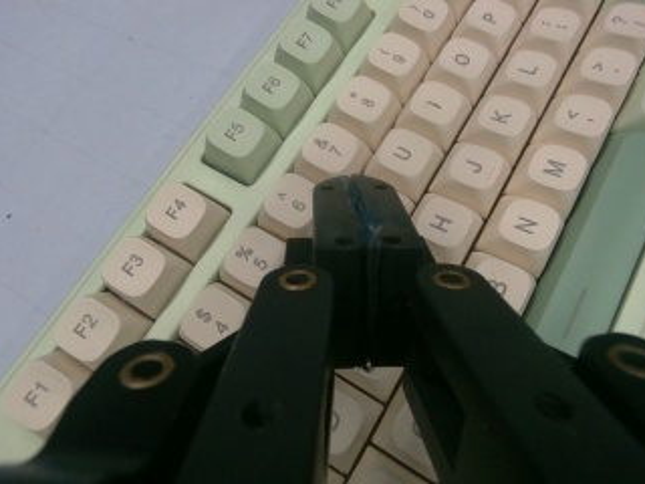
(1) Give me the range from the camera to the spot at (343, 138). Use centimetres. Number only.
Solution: 12.5
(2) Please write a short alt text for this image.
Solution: Black gripper above a cream and green keyboard.
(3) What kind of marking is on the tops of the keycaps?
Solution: The keycaps are printed with dark letters, numbers and symbols.
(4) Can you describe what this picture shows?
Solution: A black robotic gripper with its jaws closed is held over a keyboard with cream and green keys, resting on a pale surface.
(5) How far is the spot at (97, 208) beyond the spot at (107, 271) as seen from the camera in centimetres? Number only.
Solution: 6.0
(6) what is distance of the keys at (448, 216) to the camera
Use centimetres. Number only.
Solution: 11.5
